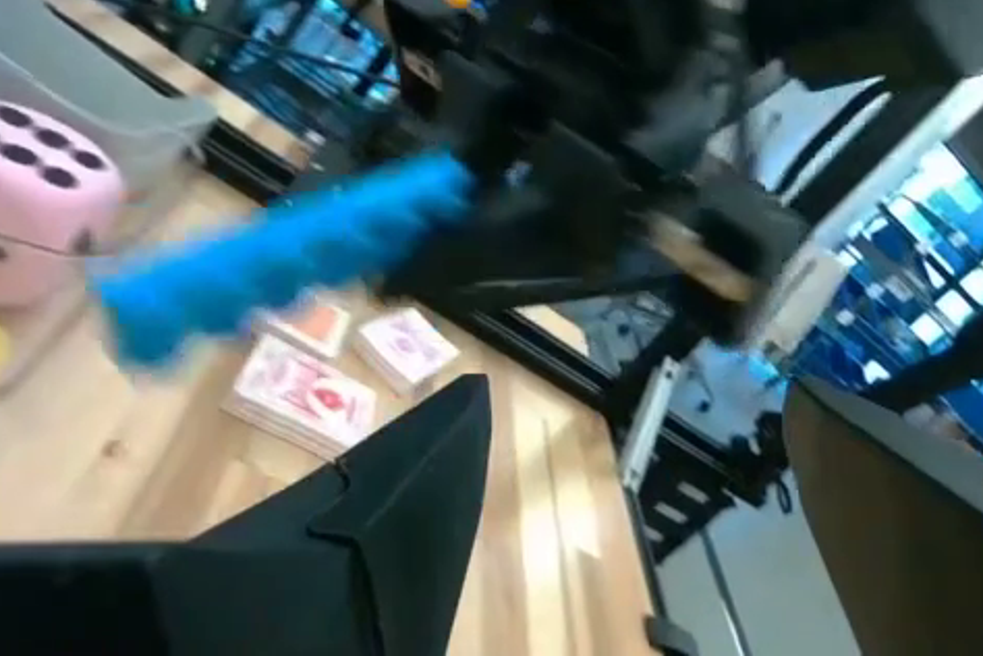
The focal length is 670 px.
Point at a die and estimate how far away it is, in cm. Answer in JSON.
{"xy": [23, 189], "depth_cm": 32.7}
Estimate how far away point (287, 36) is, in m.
2.671
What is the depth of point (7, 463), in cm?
30.9
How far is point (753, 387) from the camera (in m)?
3.972
